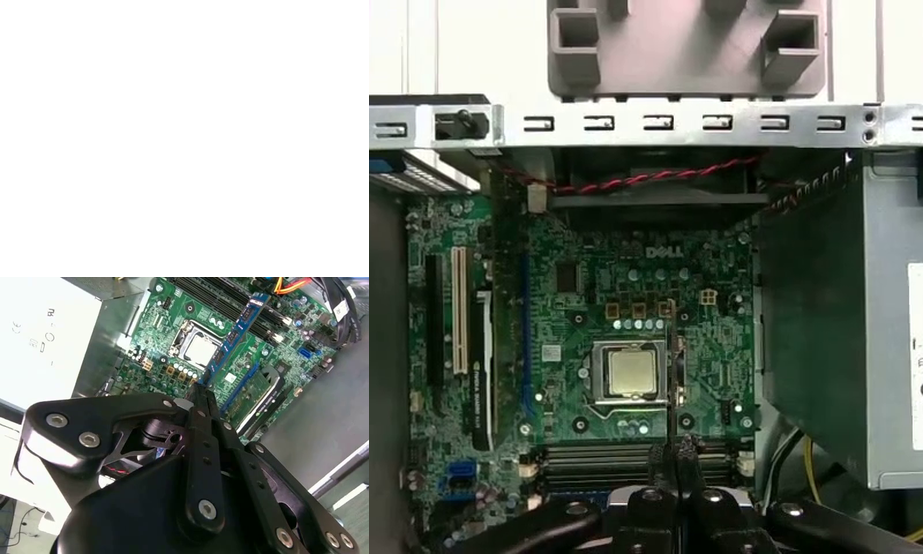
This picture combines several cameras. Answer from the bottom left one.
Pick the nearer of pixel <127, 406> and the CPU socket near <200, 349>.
pixel <127, 406>
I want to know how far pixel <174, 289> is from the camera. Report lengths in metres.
0.270
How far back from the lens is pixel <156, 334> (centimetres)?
29.7
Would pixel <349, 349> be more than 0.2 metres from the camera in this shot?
Yes
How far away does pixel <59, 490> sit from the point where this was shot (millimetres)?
67
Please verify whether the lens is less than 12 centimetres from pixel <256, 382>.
No
